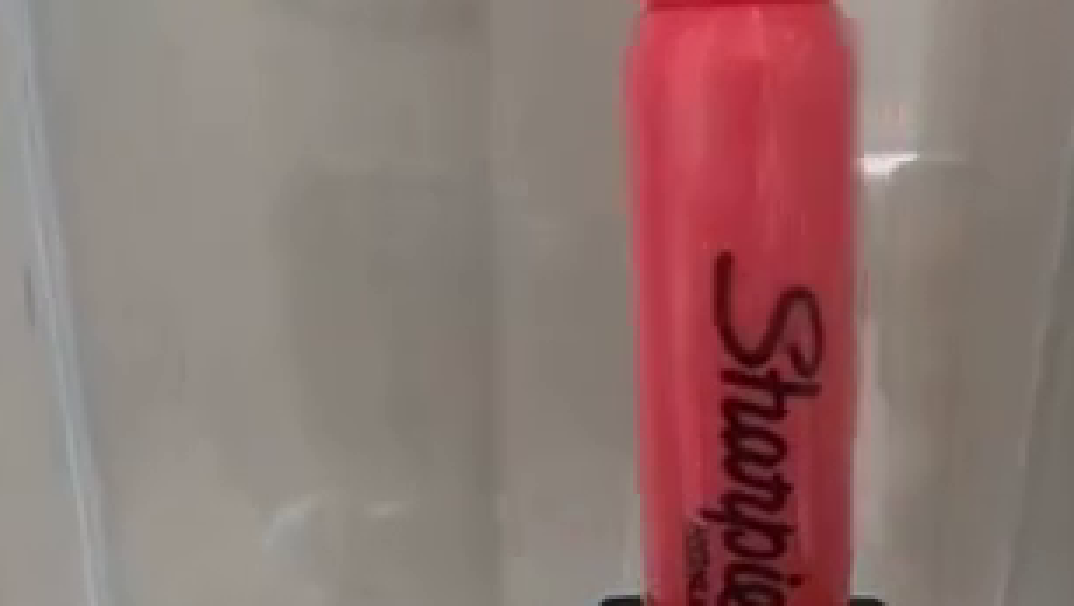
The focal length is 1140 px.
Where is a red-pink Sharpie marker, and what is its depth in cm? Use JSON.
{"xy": [732, 488], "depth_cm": 8.6}
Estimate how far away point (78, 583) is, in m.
0.148
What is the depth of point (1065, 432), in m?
0.139
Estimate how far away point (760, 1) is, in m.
0.078
